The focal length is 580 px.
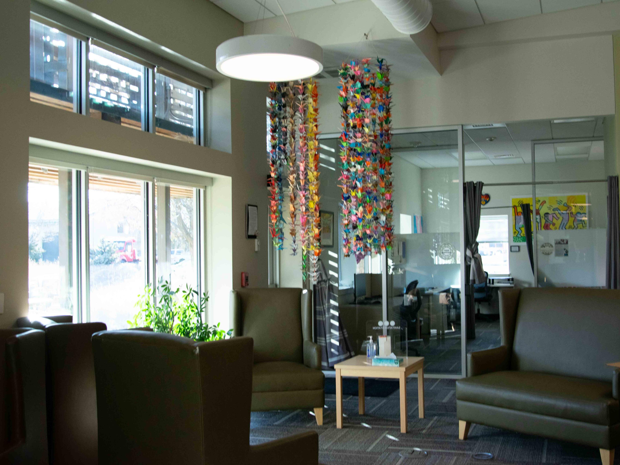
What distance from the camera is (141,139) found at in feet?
15.0

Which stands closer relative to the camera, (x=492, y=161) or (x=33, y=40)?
(x=33, y=40)

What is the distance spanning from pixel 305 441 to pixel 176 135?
11.8ft

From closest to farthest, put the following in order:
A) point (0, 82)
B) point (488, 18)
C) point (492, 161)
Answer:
point (0, 82) → point (488, 18) → point (492, 161)

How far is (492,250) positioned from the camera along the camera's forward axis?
11.6m

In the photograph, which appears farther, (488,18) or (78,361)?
(488,18)

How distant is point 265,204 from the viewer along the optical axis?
252 inches

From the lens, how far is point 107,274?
4523 mm

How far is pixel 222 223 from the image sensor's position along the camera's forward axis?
574 cm

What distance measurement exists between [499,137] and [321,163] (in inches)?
115

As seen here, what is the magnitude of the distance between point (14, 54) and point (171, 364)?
2.40 m

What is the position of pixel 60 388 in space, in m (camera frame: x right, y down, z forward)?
(-1.36, 0.85, 3.19)

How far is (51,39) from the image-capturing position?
159 inches

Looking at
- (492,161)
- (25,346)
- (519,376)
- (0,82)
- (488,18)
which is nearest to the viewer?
(25,346)

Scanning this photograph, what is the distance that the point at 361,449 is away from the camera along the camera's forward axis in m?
4.00

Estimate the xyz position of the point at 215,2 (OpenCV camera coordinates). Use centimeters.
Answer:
(-88, -213, 541)

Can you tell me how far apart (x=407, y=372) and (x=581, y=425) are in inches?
51.1

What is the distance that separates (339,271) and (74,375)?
12.4 ft

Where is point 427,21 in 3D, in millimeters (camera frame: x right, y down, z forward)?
(976, -1751, 4806)

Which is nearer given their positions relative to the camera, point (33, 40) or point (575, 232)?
point (33, 40)

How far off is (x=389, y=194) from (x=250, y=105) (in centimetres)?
175

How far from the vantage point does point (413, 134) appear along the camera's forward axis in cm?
647

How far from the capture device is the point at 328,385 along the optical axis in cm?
606
